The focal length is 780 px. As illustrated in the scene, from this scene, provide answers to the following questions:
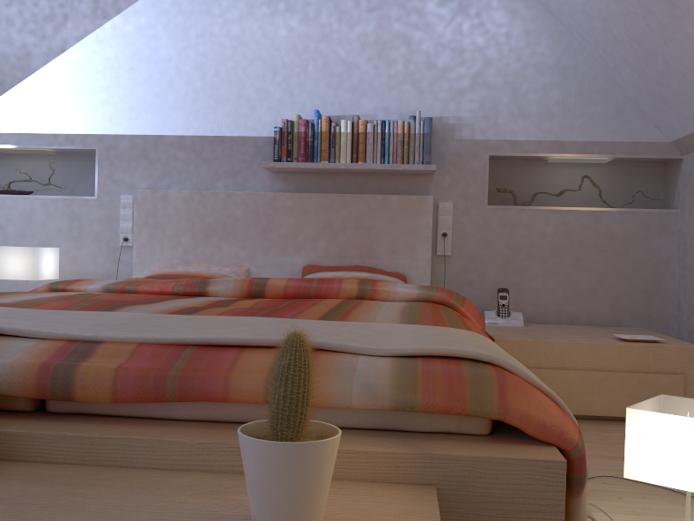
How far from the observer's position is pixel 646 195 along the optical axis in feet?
14.8

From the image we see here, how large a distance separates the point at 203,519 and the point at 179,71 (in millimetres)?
3670

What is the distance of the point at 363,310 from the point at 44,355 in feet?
4.06

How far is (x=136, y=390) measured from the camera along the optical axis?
1.40 m

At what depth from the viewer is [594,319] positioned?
424cm

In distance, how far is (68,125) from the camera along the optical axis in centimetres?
444

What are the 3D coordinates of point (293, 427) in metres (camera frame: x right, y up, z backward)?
(-0.07, -0.22, -1.04)

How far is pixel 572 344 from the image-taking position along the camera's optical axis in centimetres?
332

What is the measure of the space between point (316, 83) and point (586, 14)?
143 cm

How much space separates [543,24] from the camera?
4.24m

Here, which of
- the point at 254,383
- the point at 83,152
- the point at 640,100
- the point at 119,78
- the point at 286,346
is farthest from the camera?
the point at 83,152

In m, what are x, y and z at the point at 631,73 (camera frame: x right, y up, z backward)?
(1.42, 0.93, -3.96)

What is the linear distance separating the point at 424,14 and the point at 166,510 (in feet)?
12.0

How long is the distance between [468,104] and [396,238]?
0.83 metres

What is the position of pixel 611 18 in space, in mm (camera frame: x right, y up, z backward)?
(1230, 1122, -3684)

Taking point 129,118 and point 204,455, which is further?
point 129,118

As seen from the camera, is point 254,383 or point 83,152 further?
point 83,152

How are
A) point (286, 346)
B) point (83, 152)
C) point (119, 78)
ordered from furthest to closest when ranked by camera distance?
1. point (83, 152)
2. point (119, 78)
3. point (286, 346)

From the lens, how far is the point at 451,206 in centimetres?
426

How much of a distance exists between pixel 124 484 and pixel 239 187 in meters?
3.24

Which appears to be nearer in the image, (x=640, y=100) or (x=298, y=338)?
(x=298, y=338)

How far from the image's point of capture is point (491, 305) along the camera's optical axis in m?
4.28

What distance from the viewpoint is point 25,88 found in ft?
14.6
